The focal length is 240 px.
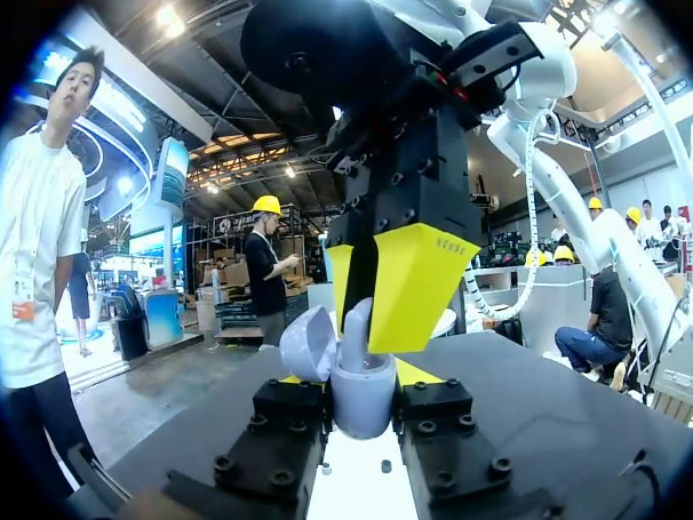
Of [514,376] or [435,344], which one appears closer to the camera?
[514,376]

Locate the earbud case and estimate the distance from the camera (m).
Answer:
(363, 407), 0.071 m

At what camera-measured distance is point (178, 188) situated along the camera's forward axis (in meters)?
2.81

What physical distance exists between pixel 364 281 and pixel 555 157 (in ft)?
17.11

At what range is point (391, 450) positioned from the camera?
0.20 m

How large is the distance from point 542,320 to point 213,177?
685.5cm

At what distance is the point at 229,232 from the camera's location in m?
5.84

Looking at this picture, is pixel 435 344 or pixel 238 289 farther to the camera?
pixel 238 289

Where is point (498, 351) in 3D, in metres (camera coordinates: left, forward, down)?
(-0.342, 0.440, 0.207)

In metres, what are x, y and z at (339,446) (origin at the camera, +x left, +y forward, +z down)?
(0.012, 0.213, 0.210)

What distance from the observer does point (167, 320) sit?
2.44 m

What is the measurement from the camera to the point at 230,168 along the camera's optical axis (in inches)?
209.11

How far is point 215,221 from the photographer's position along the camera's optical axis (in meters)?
5.79

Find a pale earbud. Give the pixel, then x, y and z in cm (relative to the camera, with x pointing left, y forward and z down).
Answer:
(357, 324), at (-0.3, 7.7, 2.1)

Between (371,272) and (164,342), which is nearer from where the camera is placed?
(371,272)

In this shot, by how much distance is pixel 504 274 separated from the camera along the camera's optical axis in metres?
2.35

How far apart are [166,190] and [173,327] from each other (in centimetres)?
183.3

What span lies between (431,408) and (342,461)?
207 millimetres

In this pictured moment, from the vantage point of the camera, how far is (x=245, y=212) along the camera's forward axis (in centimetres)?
598.9
